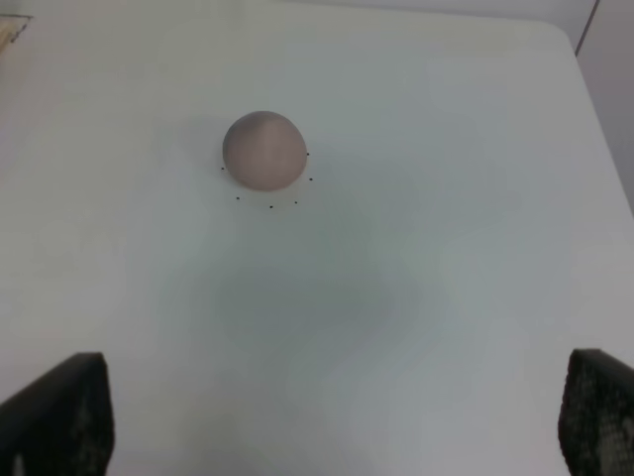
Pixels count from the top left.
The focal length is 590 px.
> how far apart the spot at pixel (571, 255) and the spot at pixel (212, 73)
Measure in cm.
35.6 centimetres
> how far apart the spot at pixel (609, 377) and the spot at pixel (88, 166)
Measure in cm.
45.5 centimetres
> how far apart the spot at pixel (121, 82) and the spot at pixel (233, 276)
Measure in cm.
25.2 centimetres
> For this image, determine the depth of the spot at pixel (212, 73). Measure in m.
0.570 metres
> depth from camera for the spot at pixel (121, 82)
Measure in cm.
55.7 centimetres
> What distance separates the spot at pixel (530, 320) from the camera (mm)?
400 millimetres
